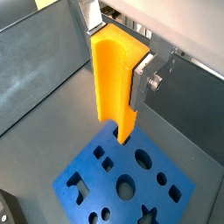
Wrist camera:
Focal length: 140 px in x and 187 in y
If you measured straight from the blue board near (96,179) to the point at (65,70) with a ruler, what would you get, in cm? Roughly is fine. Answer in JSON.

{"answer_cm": 35}

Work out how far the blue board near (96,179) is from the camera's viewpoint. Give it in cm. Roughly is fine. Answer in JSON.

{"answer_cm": 31}

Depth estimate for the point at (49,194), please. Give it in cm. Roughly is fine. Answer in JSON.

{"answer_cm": 34}

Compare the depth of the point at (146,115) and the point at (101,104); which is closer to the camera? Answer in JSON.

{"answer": "point at (101,104)"}

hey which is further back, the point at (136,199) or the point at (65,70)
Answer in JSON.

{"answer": "point at (65,70)"}

